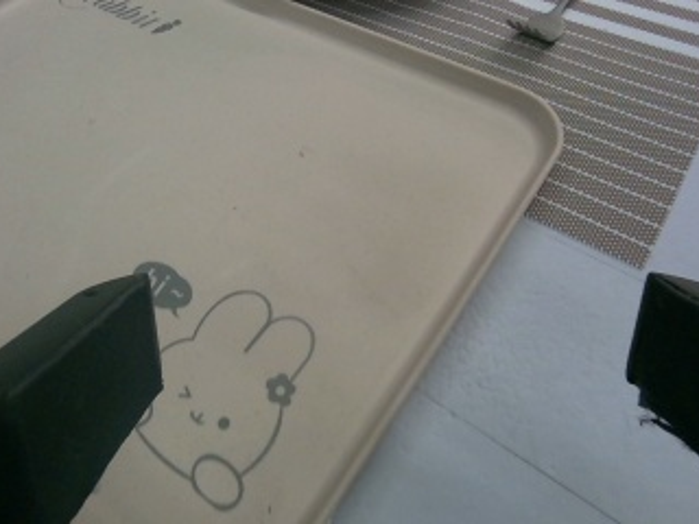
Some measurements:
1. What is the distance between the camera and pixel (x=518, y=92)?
0.238 m
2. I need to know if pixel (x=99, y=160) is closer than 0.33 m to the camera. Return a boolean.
true
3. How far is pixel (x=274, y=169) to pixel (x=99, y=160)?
0.094 m
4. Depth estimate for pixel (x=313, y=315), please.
0.195 m
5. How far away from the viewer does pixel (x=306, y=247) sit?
0.212 m
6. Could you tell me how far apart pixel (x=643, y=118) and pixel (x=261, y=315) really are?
0.216 m
